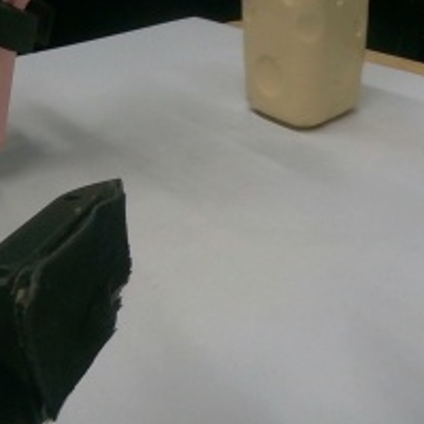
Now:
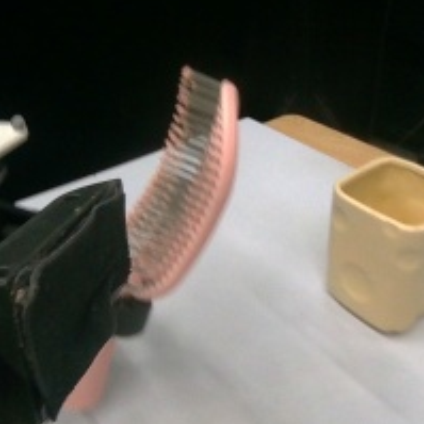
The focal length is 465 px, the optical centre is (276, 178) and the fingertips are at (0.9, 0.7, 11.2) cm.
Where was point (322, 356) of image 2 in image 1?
[239, 146]
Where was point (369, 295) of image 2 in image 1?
[280, 85]
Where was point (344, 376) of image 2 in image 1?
[256, 156]
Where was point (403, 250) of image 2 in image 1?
[302, 18]
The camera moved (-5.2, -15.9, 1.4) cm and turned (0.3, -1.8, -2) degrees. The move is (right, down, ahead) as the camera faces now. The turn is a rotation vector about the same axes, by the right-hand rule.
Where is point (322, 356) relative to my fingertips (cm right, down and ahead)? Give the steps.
In image 1: (239, 146)
Lens distortion: small
Without the rotation = (239, 146) rotated by (-0.3, 1.8, 2) degrees = (255, 147)
Parallax in y = 147 - 356 = -209 px
Pixels from centre = 147 - 178 = -31 px
Depth = (focal length × move down - pixels from centre × move ahead) / parallax = (465 × (-15.9) - (-31) × 1.4) / (-209) = (-7393.5 - (-43.4)) / (-209) = -7350.1 / (-209) = 35.2 cm
Right of the camera ≈ 3.6 cm
Down from the camera ≈ 13.6 cm
From the fingertips = (right, down, depth) - fingertips = (3.6, 13.6, 35.2) - (0.9, 0.7, 11.2) = (2.7, 12.9, 24.0) cm
Is that point where the fingertips would close? no
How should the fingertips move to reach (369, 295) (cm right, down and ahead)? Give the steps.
In image 1: (280, 85)
Lens distortion: small
Without the rotation = (280, 85) rotated by (-0.3, 1.8, 2) degrees = (298, 88)
Parallax in y = 88 - 295 = -207 px
Pixels from centre = 88 - 178 = -90 px
Depth = (focal length × move down - pixels from centre × move ahead) / parallax = (465 × (-15.9) - (-90) × 1.4) / (-207) = (-7393.5 - (-126)) / (-207) = -7267.5 / (-207) = 35.1 cm
Right of the camera = (x - centre x) × depth / focal length = (369 - 276) × 35.1 / 465 = 7.0 cm
Down from the camera = (y - centre y) × depth / focal length = (295 - 178) × 35.1 / 465 = 8.8 cm
From the fingertips = (right, down, depth) - fingertips = (7.0, 8.8, 35.1) - (0.9, 0.7, 11.2) = (6.1, 8.1, 23.9) cm
Is that point where the fingertips would close? no
